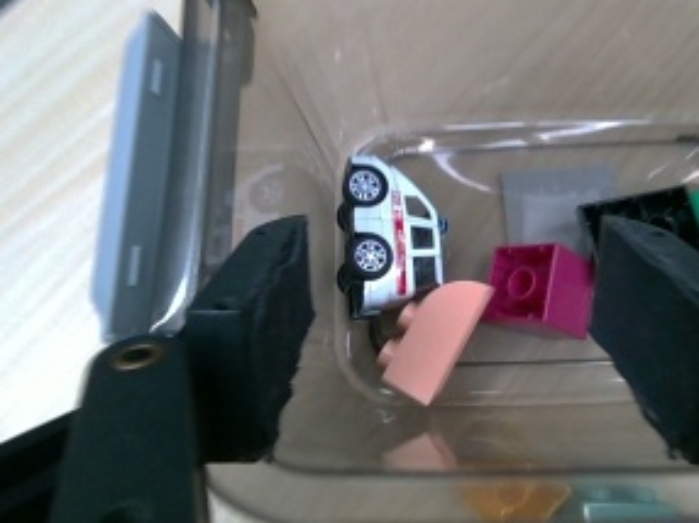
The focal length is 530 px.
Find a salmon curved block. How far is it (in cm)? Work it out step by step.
Location: (436, 340)
Edge pixels: (398, 392), (457, 283)
Apparent span = sqrt((457 - 398)^2 + (392 - 283)^2) = 124 px
True span ≈ 4.5 cm
Distance from the camera = focal length * true span / apparent span = 530 * 4.5 / 124 = 19.2 cm
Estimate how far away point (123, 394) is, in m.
0.061
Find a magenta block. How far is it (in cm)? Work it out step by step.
Location: (531, 292)
Edge pixels: (534, 329), (549, 242)
Apparent span = sqrt((549 - 534)^2 + (329 - 242)^2) = 88 px
True span ≈ 3.4 cm
Distance from the camera = focal length * true span / apparent span = 530 * 3.4 / 88 = 20.5 cm
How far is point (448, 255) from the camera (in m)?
0.240
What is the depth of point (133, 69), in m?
0.143
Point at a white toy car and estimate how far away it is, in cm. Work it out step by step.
Location: (389, 235)
Edge pixels: (392, 167), (392, 306)
Apparent span = 306 - 167 = 139 px
True span ≈ 5.5 cm
Distance from the camera = focal length * true span / apparent span = 530 * 5.5 / 139 = 21.0 cm
